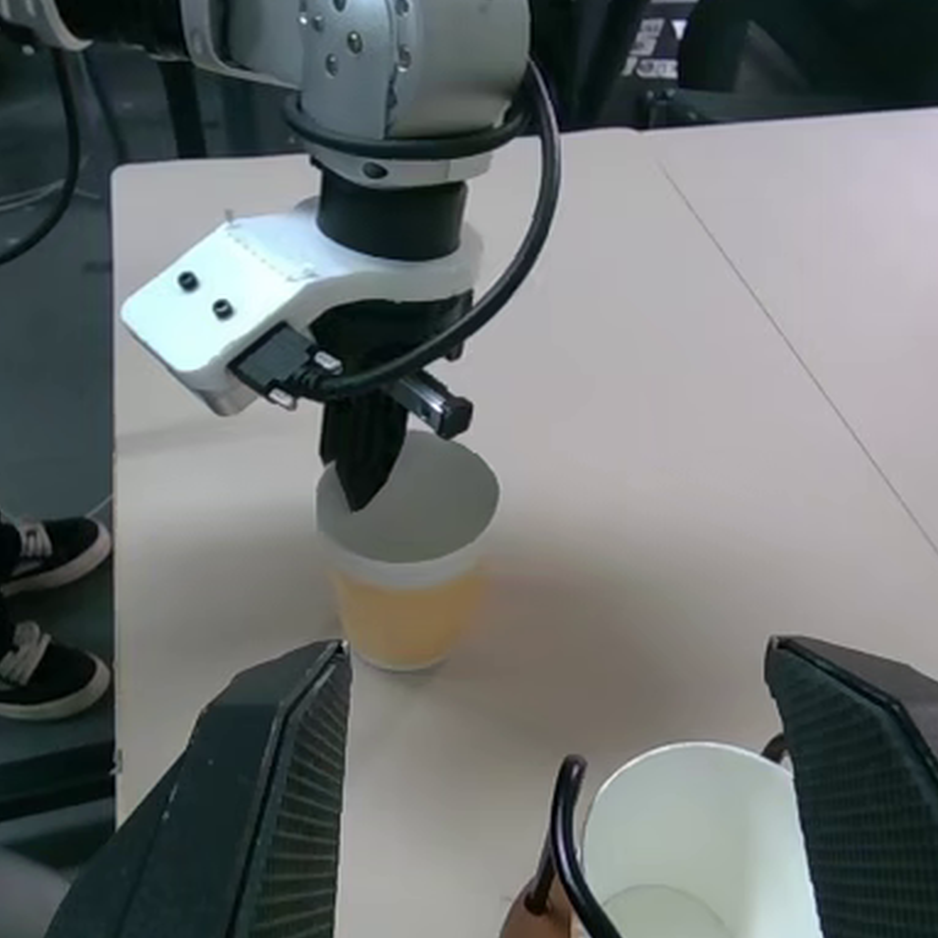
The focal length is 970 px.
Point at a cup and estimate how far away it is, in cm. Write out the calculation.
Pixel: (407, 576)
Edges: (326, 551), (481, 551)
Size in the image = 481 − 326 = 155 px
True size ≈ 5.7 cm
Distance = focal length × true size ÷ size in the image = 970 × 5.7 ÷ 155 = 35.7 cm
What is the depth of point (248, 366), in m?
0.28
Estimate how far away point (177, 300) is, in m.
0.29
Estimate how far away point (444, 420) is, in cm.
31.2
